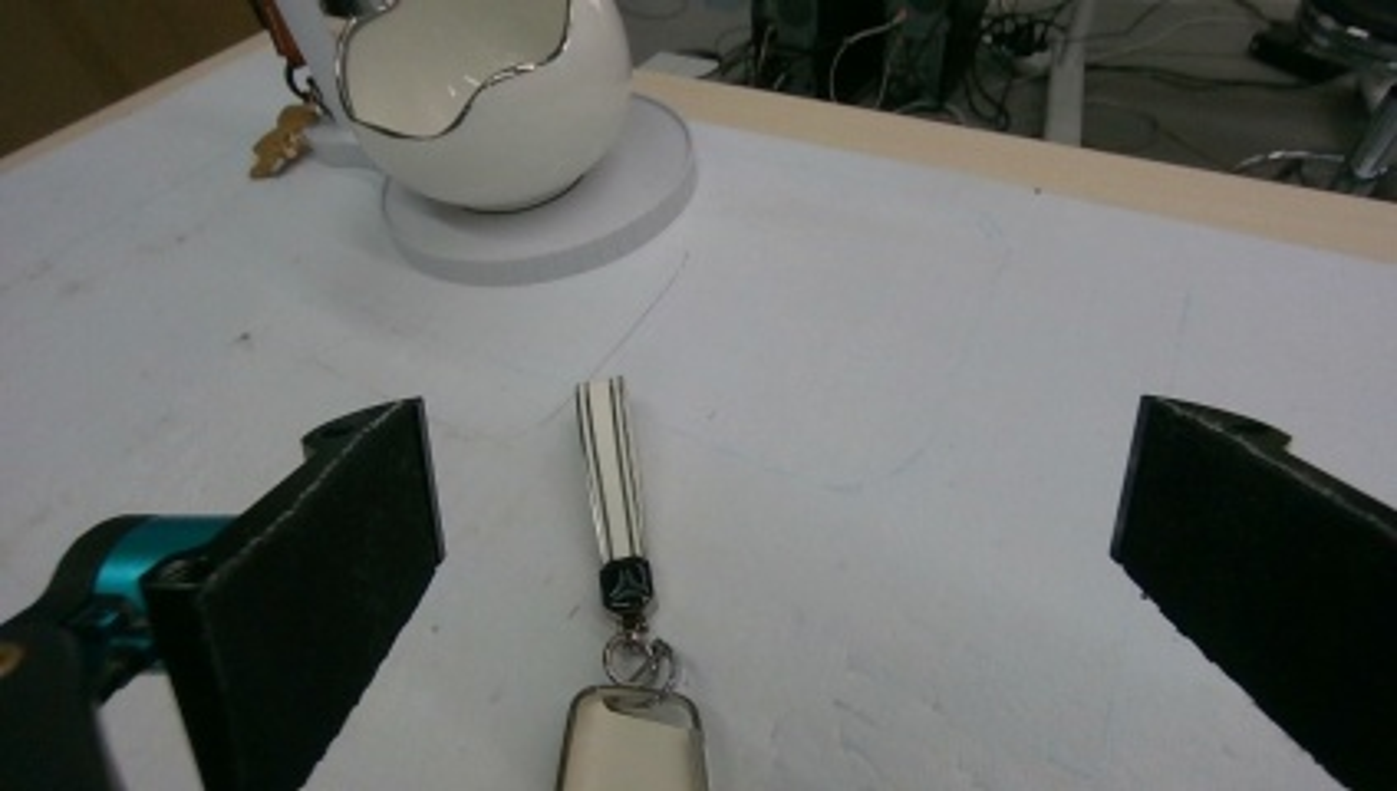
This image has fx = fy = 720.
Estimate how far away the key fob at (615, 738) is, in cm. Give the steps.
Real size ≈ 3.6 cm
Edge pixels: (565, 738), (703, 738)
Size in pixels = 703 - 565 = 138 px
Depth = focal length * real size / size in pixels = 720 * 3.6 / 138 = 18.8 cm
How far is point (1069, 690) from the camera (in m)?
0.195
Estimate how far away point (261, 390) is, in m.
0.306
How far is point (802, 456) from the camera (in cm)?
25.6
